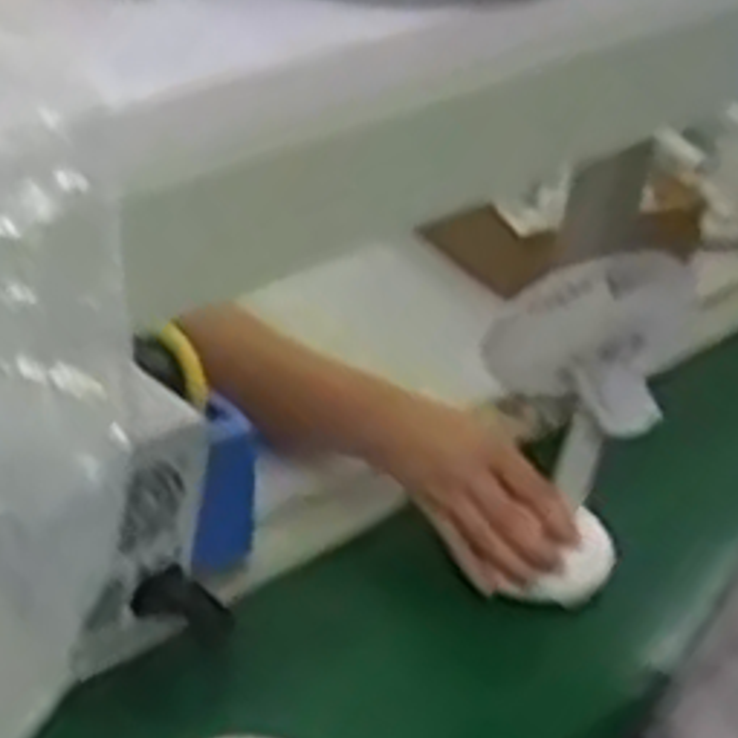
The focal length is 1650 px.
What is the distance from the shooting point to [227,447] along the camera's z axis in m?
1.041

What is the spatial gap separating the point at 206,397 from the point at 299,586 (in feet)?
0.537

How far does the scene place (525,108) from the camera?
22.37 inches

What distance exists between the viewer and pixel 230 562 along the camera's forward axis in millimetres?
1064

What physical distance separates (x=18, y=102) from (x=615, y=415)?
73.2 centimetres

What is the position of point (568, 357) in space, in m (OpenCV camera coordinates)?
(0.120, -0.006, 1.022)

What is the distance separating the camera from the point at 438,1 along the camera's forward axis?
0.432 m

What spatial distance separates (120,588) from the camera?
0.970m

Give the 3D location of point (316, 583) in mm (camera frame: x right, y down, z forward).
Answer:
(-36, 146, 1117)

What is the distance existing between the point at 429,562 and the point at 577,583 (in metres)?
0.103

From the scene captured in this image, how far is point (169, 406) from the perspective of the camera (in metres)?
0.941

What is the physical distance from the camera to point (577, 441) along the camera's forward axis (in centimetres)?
107.5

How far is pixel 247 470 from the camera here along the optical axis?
1.047 metres

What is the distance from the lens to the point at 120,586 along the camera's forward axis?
97.0cm

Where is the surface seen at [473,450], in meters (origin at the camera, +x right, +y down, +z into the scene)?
(0.066, 0.053, 1.076)
